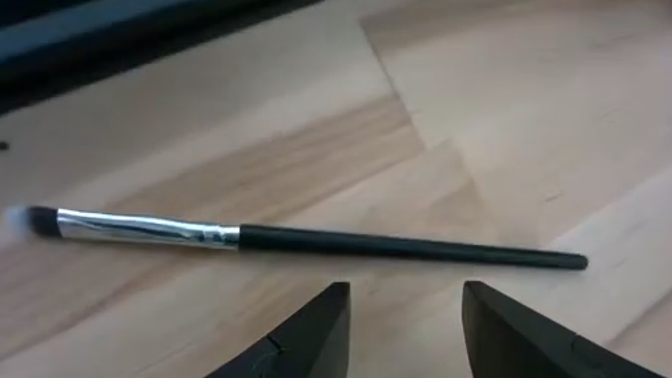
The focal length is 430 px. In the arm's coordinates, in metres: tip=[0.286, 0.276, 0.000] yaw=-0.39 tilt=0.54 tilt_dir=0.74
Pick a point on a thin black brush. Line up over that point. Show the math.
Thin black brush: at (314, 240)
Where the gripper would land: (396, 296)
Gap right in the image ~ -0.024 m
Gap up in the image ~ 0.015 m
Image right, in the arm's axes = (cos(yaw), sin(yaw)) = (cos(-0.39), sin(-0.39)) = (0.925, -0.380)
Image up, in the arm's axes = (-sin(yaw), cos(yaw)) = (0.380, 0.925)
Move = gap right * image right + gap up * image up = -0.024 * (0.925, -0.380) + 0.015 * (0.380, 0.925) = (-0.017, 0.023) m
Target = tip + move = (0.286, 0.276) + (-0.017, 0.023) = (0.269, 0.299) m
Length of the move = sqrt((-0.017)**2 + 0.023**2) = 0.029 m
Lined up already (within 0.02 m)? 0.029 >= 0.02, so no
